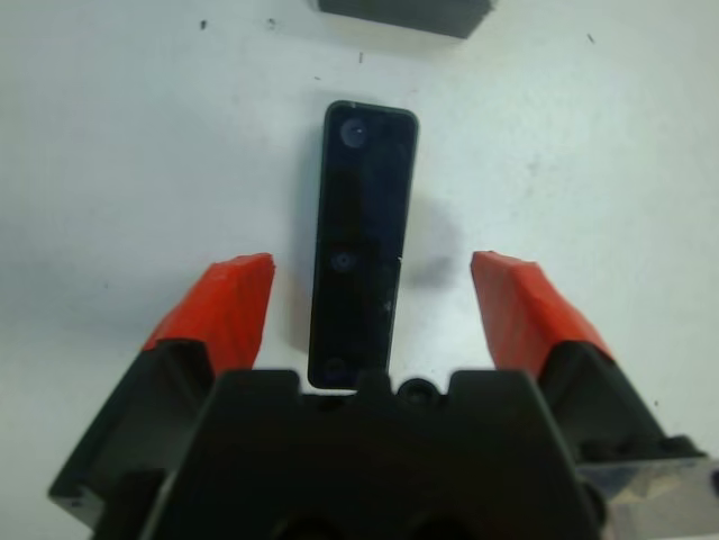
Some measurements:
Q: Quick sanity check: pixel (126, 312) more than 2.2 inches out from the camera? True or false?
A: True.
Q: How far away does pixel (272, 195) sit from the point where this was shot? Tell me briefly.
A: Depth: 4.2 inches.
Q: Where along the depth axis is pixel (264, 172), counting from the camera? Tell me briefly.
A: About 4.2 inches.
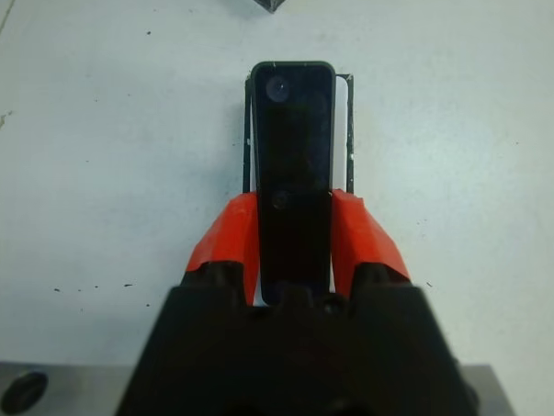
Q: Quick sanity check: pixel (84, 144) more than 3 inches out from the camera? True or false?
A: True.
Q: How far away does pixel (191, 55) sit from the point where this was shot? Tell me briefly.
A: Depth: 5.8 inches.
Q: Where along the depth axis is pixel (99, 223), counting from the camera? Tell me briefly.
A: About 5.5 inches.
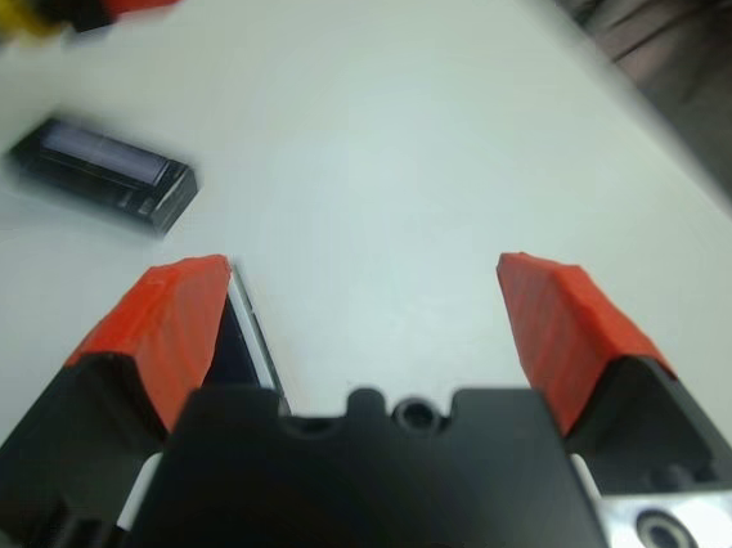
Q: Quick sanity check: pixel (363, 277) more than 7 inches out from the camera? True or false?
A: True.
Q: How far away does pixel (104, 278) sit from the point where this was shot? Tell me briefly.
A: Depth: 9.3 inches.
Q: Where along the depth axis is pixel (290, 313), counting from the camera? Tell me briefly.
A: About 9.9 inches.
